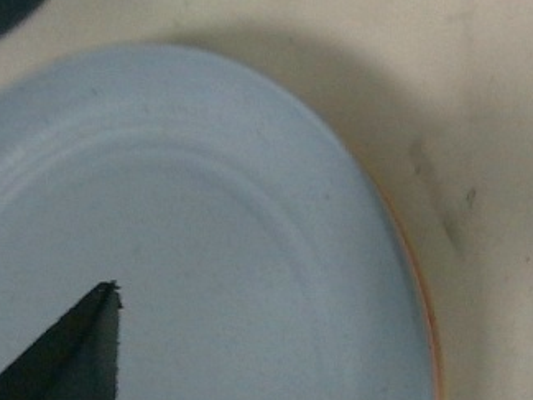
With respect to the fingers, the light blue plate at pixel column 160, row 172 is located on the left.
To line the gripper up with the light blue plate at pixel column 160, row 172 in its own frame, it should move 5.9 centimeters to the left and 6.9 centimeters down.
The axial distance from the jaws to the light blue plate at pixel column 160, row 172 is 13.8 centimeters.
